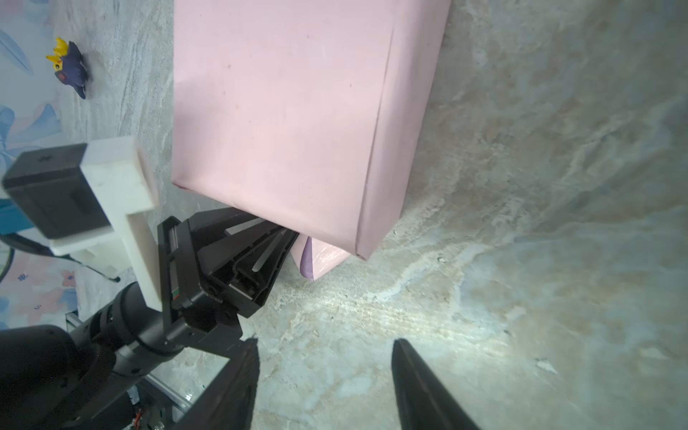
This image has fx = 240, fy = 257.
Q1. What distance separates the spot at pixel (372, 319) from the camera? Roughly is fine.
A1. That's 187mm.

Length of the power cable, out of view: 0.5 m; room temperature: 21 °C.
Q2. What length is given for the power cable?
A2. 0.5 m

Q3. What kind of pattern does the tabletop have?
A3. Marbled, stone-like veining

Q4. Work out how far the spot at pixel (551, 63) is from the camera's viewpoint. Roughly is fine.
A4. It's about 128mm away.

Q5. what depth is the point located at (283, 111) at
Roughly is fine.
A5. Roughly 124mm.

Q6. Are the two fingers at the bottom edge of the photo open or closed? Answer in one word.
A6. Open

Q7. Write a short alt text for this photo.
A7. A black robotic gripper reaches beside a pale pink box on a marbled surface.

